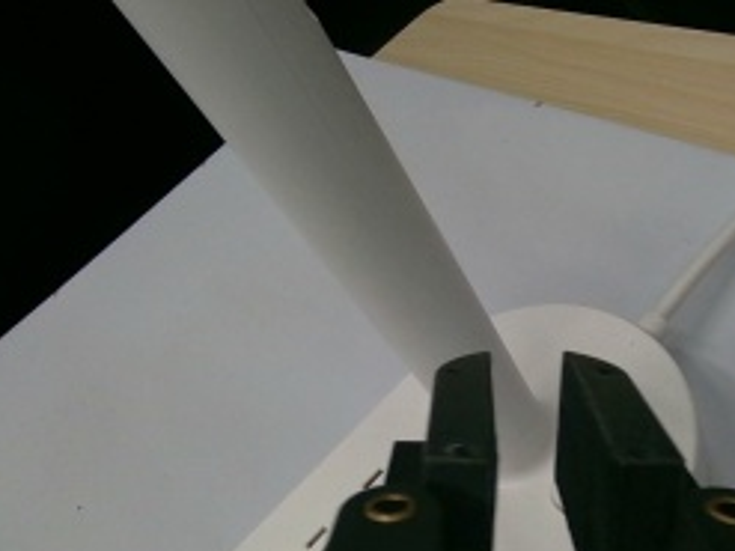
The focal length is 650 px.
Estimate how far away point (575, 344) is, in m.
0.199
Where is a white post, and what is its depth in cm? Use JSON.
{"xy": [245, 52], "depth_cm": 8.8}
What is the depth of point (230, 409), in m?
0.288
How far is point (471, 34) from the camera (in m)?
0.428
